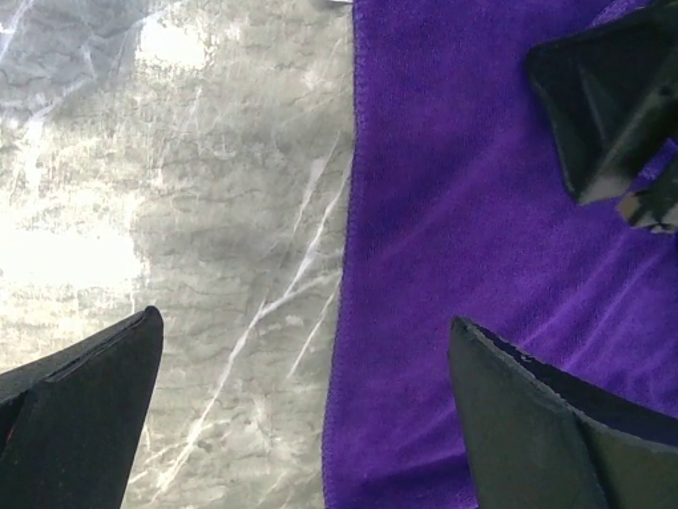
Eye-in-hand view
Measure how far the point at x=339, y=368 and the point at x=99, y=190 are from each other. Answer in centimetres. Tell me briefly.
~13.9 centimetres
Figure out the depth difference between the point at x=616, y=200 and the closer point at x=363, y=105
Answer in centimetres. Tell me briefly.
That's about 4.5 centimetres.
What is the depth value of the point at x=27, y=404, in centimetres? Tell me briefly.
Estimated at 8.2 centimetres.
Is the point at x=492, y=165 in excess of 50 centimetres from the lens?
no
Ranking the point at x=339, y=368 and the point at x=99, y=190 by distance from the camera, which comes out farther? Tell me briefly.
That's the point at x=339, y=368.
How far off is the point at x=451, y=420 from whoever took this picture, in centimetres? Tell me briefly.
28.8 centimetres, roughly.
need distance the point at x=492, y=165 to the point at x=27, y=404
Answer in centimetres. Tell me briefly.
Somewhere around 22.1 centimetres.
